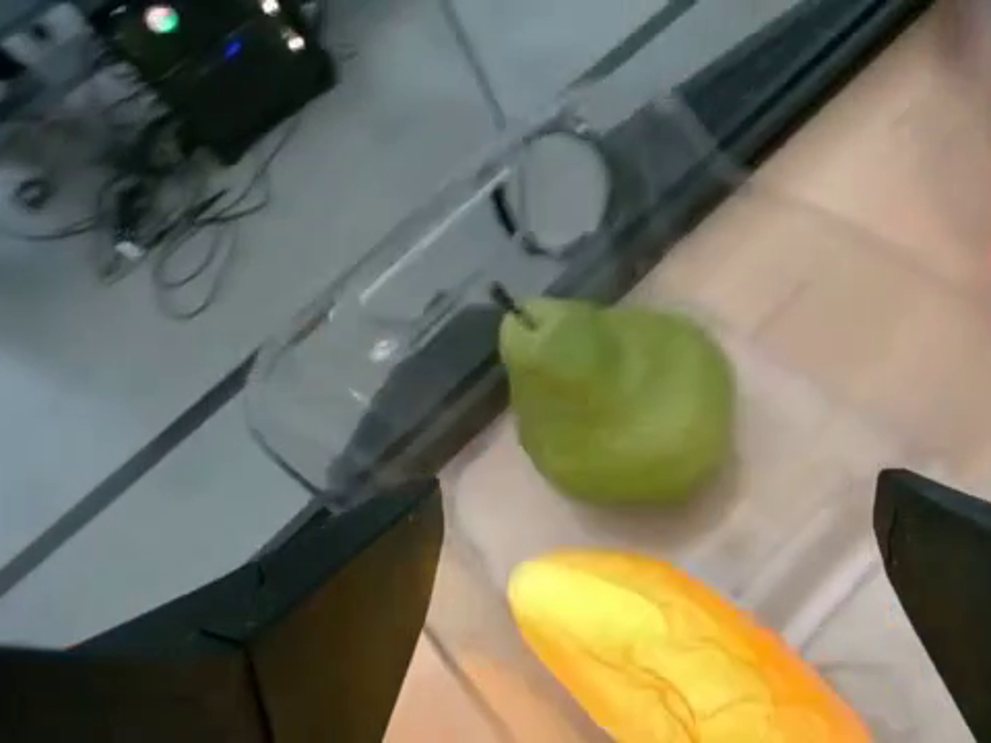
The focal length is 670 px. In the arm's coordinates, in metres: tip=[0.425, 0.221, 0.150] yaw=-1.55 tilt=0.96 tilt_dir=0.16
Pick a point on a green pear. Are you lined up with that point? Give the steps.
Green pear: at (620, 403)
Spot straight below the gripper: (698, 631)
Gap right in the image ≈ -0.019 m
Gap up in the image ≈ 0.068 m
Image right, in the arm's axes = (cos(yaw), sin(yaw)) = (cos(-1.55), sin(-1.55)) = (0.021, -1.000)
Image up, in the arm's axes = (-sin(yaw), cos(yaw)) = (1.000, 0.021)
Move = gap right × image right + gap up × image up = -0.019 × (0.021, -1.000) + 0.068 × (1.000, 0.021) = (0.068, 0.020) m
New position = tip + move = (0.425, 0.221) + (0.068, 0.020) = (0.493, 0.241) m
Distance to move = √(0.068² + 0.020²) = 0.071 m
Lined up (within 0.02 m)? 0.071 ≥ 0.02, so no
